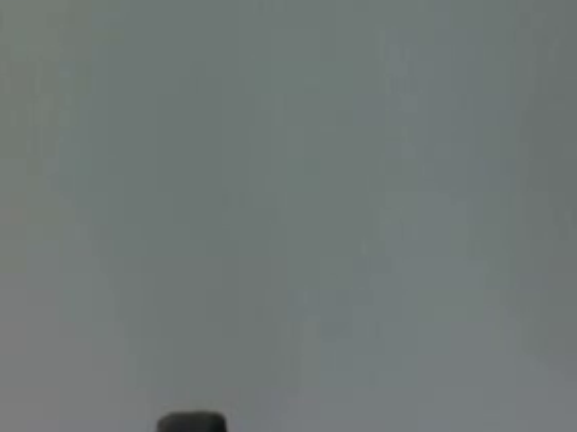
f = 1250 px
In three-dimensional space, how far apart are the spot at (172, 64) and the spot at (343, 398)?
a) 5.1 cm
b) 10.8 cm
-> b)
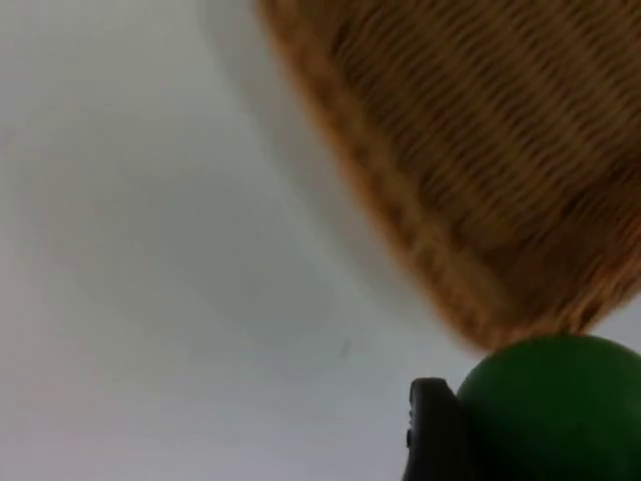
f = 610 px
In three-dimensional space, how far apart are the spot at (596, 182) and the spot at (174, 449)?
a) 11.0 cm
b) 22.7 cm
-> b)
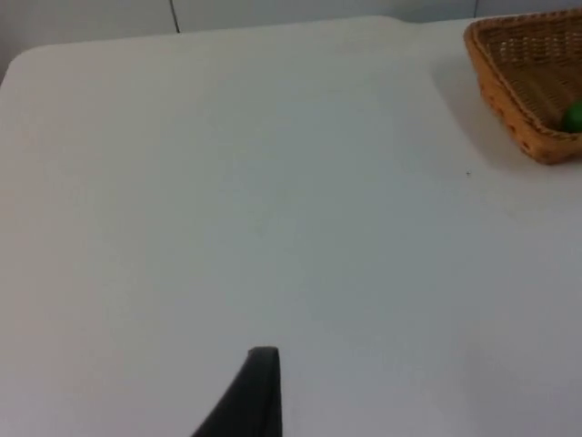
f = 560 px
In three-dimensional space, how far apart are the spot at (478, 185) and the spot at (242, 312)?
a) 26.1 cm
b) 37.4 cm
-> a)
